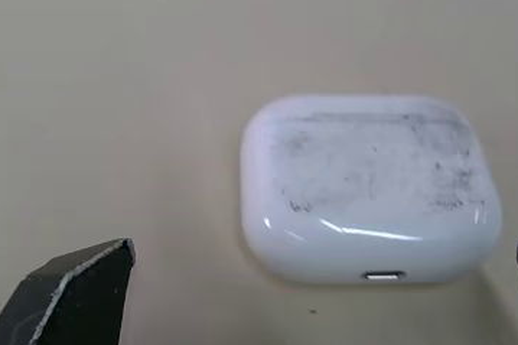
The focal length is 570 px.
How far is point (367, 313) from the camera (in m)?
0.109
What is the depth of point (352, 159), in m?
0.113
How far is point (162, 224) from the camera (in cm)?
11.3
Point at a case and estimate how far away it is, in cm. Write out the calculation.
Location: (371, 189)
Edge pixels: (240, 189), (495, 189)
Span in pixels = 495 - 240 = 255 px
Real span: about 5.0 cm
Distance from the camera = focal length * real span / span in pixels = 570 * 5.0 / 255 = 11.2 cm
